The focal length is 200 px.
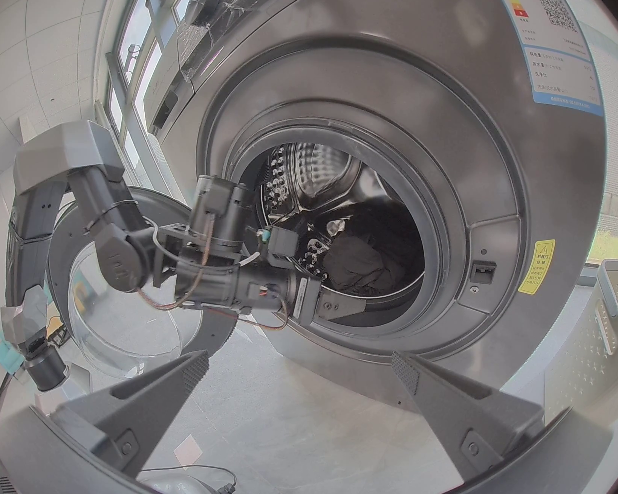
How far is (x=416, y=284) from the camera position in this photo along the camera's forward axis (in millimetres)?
264

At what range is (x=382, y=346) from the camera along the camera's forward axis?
0.287 meters

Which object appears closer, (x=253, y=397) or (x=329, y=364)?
(x=329, y=364)

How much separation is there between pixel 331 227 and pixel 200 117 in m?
0.458

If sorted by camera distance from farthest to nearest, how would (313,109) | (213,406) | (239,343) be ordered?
1. (239,343)
2. (213,406)
3. (313,109)

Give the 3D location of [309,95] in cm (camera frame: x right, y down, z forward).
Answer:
(0.2, -12.8, 14.2)

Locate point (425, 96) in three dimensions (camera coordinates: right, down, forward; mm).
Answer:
(78, -99, 100)

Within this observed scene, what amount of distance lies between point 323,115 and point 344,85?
3.2 centimetres

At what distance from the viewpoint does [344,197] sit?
50.3 centimetres

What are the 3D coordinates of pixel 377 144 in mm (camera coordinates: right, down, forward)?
(54, -80, 140)

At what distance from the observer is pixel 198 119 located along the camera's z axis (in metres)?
0.211

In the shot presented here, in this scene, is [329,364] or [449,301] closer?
[449,301]

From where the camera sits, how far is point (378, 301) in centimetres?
32.1

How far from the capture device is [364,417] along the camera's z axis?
1.288 feet

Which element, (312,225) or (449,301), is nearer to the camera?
(449,301)

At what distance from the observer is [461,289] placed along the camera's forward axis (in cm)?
16.3

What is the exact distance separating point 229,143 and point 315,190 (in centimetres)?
35.2

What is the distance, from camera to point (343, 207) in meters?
0.526

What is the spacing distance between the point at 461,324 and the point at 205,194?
0.977ft

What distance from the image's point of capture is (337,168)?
0.467 meters

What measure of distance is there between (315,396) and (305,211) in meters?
0.558

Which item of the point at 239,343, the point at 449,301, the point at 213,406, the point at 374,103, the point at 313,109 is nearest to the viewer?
the point at 374,103
